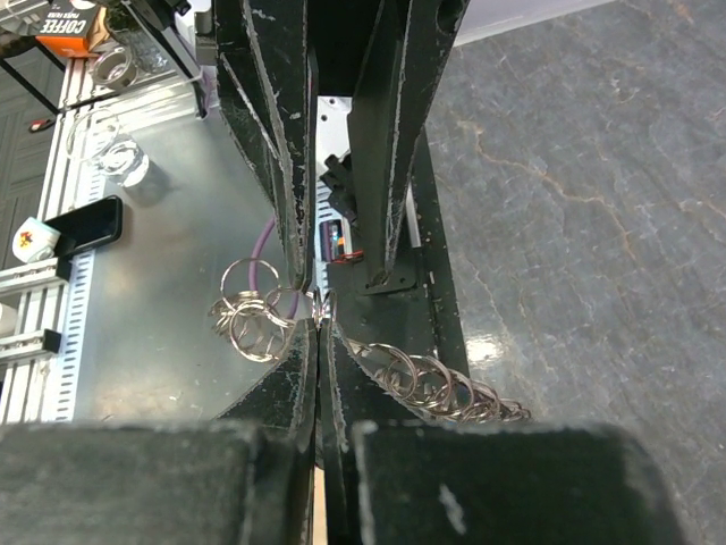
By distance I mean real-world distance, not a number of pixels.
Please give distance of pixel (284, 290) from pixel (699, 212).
45.0 centimeters
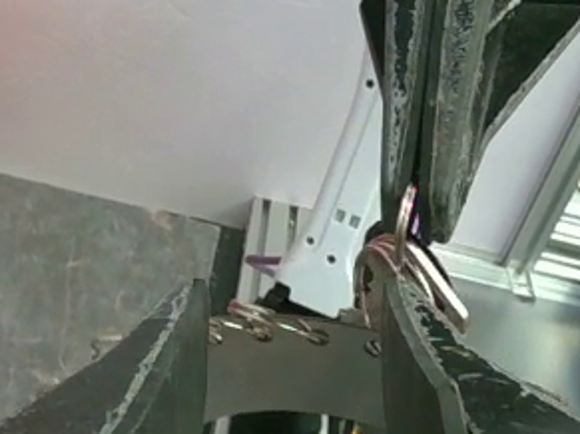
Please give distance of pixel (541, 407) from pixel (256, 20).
74.7 centimeters
